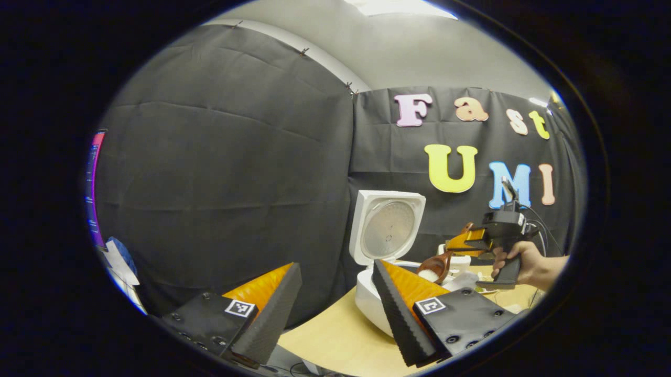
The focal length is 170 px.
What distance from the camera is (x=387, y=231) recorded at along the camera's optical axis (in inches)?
19.42

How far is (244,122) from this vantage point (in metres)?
0.562

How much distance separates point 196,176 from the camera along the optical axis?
42.9 cm

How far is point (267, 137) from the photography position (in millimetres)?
676

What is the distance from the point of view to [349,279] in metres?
1.087

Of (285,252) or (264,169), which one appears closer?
(264,169)

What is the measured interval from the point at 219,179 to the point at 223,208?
0.124m

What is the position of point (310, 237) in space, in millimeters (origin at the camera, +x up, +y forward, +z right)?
(-307, 911, -150)

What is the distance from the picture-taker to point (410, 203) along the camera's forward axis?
487mm

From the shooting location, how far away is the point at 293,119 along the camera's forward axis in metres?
0.801

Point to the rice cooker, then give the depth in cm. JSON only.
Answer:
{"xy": [385, 246], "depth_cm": 51.2}

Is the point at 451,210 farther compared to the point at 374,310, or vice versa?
the point at 451,210

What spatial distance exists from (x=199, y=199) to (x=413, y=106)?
1.455 metres

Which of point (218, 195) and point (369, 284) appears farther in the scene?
point (218, 195)

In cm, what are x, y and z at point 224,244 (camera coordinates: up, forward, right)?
(-23.9, 51.7, -44.2)

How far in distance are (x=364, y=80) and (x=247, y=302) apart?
3.743 metres

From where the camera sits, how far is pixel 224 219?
52.9 centimetres

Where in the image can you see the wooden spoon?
(437, 266)

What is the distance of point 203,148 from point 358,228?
0.601m
